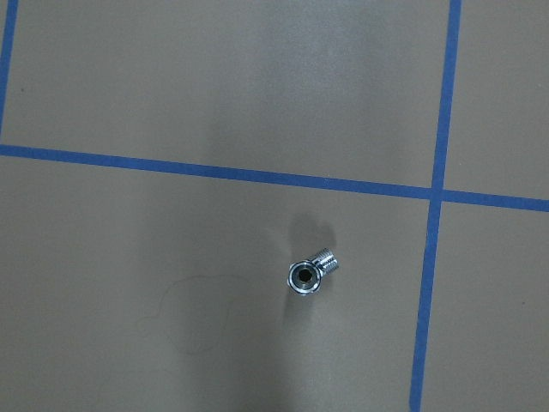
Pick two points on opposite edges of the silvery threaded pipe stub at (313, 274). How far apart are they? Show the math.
Real size ≈ 2.1 cm
Edge pixels: (306, 259), (319, 286)
Size in the image = sqrt((319 - 306)^2 + (286 - 259)^2) = 30 px
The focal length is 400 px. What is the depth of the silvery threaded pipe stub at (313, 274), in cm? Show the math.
Depth = focal length * real size / size in the image = 400 * 2.1 / 30 = 28.0 cm
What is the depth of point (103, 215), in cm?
35.6
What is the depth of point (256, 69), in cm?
35.1
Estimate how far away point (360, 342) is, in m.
0.341
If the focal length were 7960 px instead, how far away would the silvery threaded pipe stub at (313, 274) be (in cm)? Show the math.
Depth = focal length * real size / size in the image = 7960 * 2.1 / 30 = 557.2 cm
